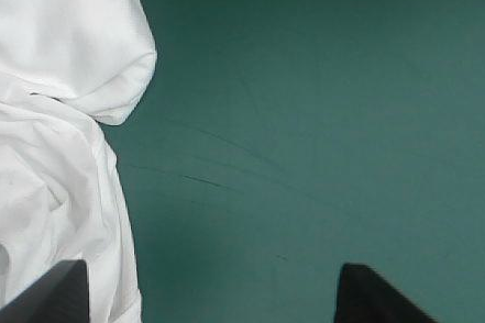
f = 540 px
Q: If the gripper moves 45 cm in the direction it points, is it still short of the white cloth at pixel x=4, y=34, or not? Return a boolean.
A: False
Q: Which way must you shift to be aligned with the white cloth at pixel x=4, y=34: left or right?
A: left
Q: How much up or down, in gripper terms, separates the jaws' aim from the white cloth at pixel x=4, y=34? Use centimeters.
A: 3.3 up
